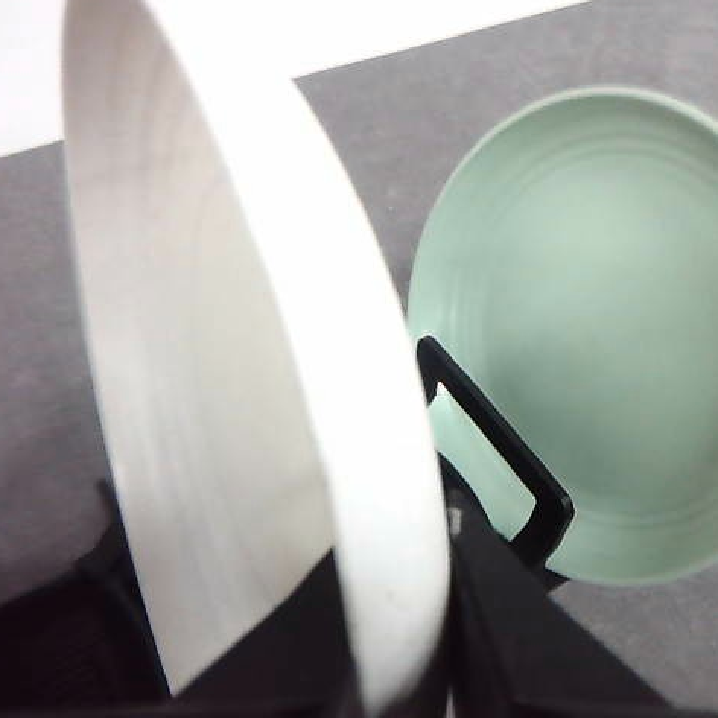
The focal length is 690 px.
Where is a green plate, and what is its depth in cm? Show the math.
Pixel: (625, 324)
Endpoints: (566, 93), (680, 576)
Span in pixels = √((680 - 566)² + (576 - 93)²) = 496 px
Actual span ≈ 19.5 cm
Distance from the camera = focal length × actual span / span in pixels = 690 × 19.5 / 496 = 27.1 cm
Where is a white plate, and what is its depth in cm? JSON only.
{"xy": [216, 400], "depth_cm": 20.0}
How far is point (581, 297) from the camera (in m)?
0.312
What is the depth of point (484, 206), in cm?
33.6
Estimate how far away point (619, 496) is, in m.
0.299
